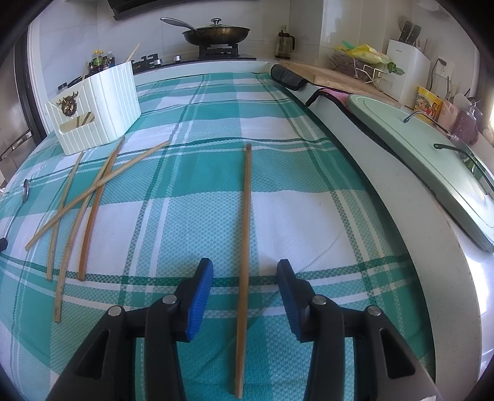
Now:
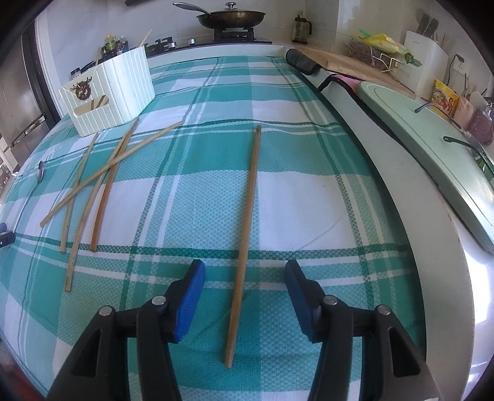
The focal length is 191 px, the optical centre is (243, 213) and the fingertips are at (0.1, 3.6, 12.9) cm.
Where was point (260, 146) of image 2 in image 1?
[252, 165]
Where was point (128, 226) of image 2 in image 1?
[117, 254]
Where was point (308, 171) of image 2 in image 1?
[302, 189]
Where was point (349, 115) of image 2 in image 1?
[338, 129]
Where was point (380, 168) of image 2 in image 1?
[374, 181]
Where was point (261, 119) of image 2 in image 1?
[250, 137]
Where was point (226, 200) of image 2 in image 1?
[220, 224]
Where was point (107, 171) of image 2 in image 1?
[93, 193]
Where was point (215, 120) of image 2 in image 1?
[203, 139]
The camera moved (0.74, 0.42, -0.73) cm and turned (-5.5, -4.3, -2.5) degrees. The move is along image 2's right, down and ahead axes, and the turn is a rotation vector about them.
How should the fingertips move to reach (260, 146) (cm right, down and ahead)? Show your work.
In image 1: (252, 165)
Lens distortion: too large to triangulate
Estimated depth: about 19.2 cm
Right of the camera: about 1.8 cm
Down from the camera: about -7.1 cm
Offset = (right, down, depth) - fingertips = (1.8, -7.1, 19.2) - (0.1, 3.6, 12.9) = (1.7, -10.7, 6.3) cm
Between the fingers? no
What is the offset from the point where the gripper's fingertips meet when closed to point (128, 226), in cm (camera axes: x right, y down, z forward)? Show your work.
In image 1: (117, 254)
Lens distortion: too large to triangulate
Estimated depth: about 14.2 cm
Right of the camera: about -9.9 cm
Down from the camera: about 1.2 cm
Offset = (right, down, depth) - fingertips = (-9.9, 1.2, 14.2) - (0.1, 3.6, 12.9) = (-10.0, -2.4, 1.3) cm
Between the fingers? no
